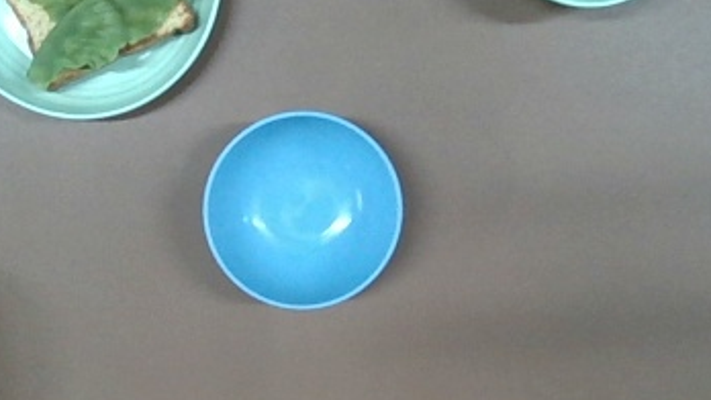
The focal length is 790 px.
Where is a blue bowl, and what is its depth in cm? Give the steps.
Position in the image: (305, 194)
Edge pixels: (203, 211), (401, 211)
Apparent span = 401 - 203 = 198 px
True span ≈ 13.6 cm
Distance from the camera = focal length · true span / apparent span = 790 · 13.6 / 198 = 54.3 cm
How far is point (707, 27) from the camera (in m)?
0.558
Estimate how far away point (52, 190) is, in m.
0.592
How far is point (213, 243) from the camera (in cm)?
54.5
